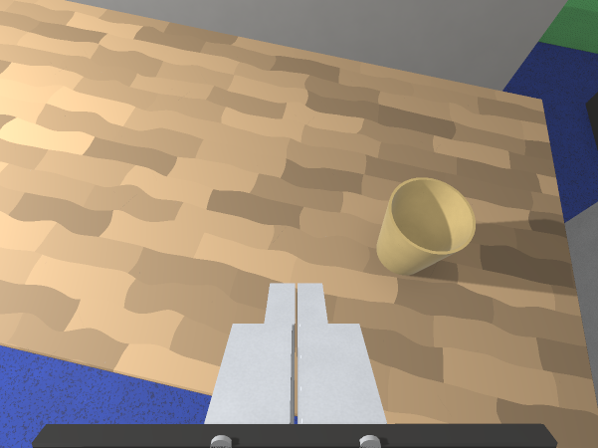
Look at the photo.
Input: How far is the spot at <575, 358> away from the cup at <424, 224>, in cm? Digits only.
Output: 22.3
Input: Report the depth value at the cup at <424, 224>. Report lengths in cm. Digits only.
Output: 44.1
Input: What's farther from the viewpoint: the spot at <219, 110> or the spot at <60, 301>?
Output: spot at <219, 110>
Input: Tell me how far into the scene the spot at <526, 127> sits, measured from the camera. Report lengths in cm. Digits only.
Output: 57.8
Input: Depth of the spot at <473, 264> from the viewer, in cm? Digits only.
Output: 45.4
